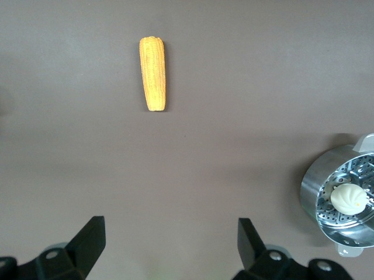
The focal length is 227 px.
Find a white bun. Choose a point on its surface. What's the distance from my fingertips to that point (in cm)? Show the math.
Where the fingertips would meet: at (173, 223), depth: about 16.4 cm
White bun: at (350, 197), depth: about 54.3 cm
Ahead = object depth - fingertip depth = 54.3 - 16.4 = 37.9 cm
Right of the fingertips: about 40.3 cm
Down from the fingertips: about 7.9 cm
Straight-line distance = sqrt(ahead^2 + right^2 + down^2) = sqrt(37.9^2 + 40.3^2 + 7.9^2) = 55.9 cm
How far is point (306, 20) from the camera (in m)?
0.49
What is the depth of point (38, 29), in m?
0.49
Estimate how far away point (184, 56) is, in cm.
50.7
